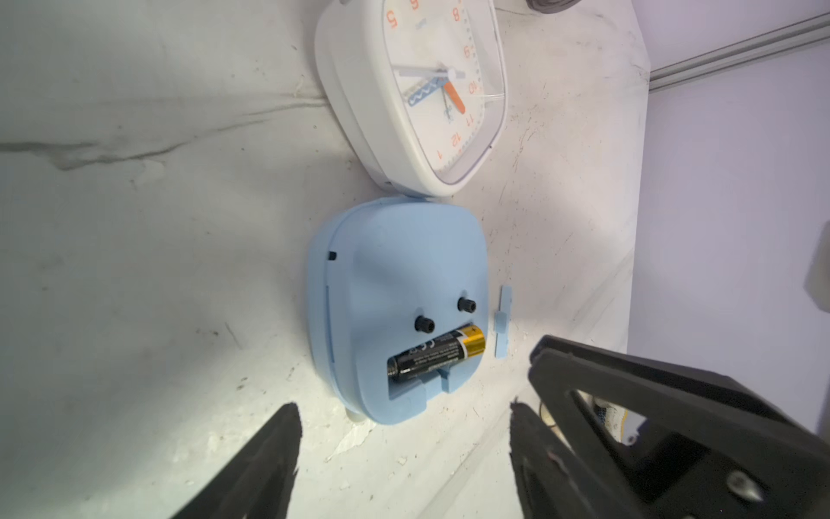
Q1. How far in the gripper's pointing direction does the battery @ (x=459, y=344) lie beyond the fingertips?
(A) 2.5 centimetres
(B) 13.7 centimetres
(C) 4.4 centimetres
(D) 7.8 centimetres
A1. C

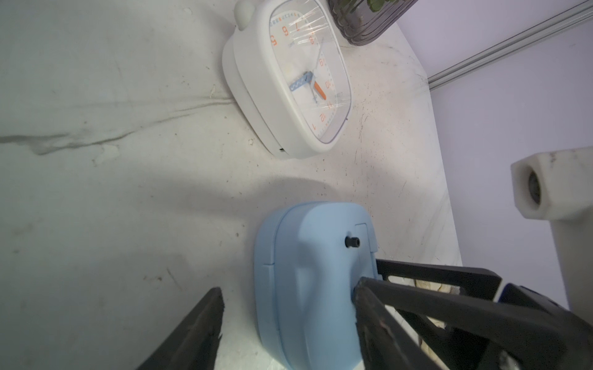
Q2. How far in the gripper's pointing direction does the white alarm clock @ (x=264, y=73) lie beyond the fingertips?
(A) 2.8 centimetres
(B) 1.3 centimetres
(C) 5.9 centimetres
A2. C

